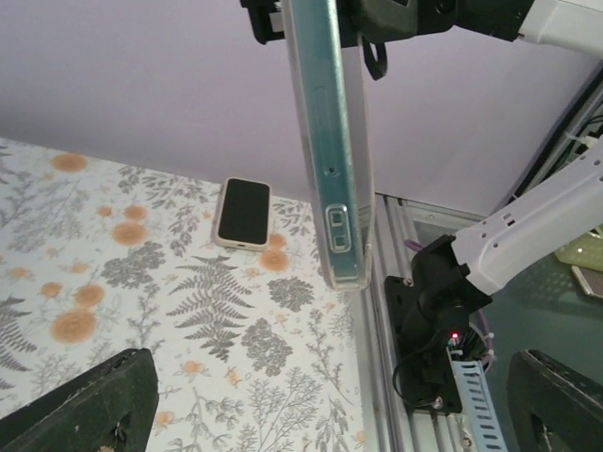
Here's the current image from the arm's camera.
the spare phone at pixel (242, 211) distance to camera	623 millimetres
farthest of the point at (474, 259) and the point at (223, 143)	The point at (223, 143)
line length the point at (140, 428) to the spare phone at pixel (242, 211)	539 millimetres
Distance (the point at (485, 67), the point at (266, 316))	495 millimetres
